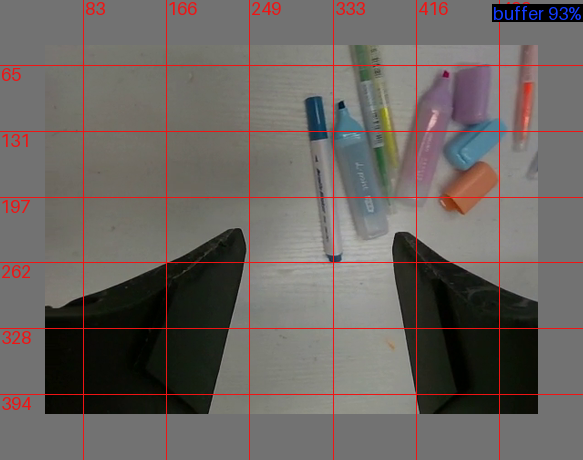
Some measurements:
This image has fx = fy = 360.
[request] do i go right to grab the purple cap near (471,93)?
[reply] yep
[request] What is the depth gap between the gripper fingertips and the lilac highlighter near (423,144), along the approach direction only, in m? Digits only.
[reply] 0.12
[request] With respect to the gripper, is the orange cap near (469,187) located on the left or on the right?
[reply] right
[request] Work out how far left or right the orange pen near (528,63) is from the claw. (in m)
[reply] 0.16 right
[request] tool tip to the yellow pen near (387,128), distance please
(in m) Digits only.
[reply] 0.14
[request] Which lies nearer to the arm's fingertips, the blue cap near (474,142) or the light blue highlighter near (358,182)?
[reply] light blue highlighter
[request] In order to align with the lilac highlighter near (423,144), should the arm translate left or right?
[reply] right
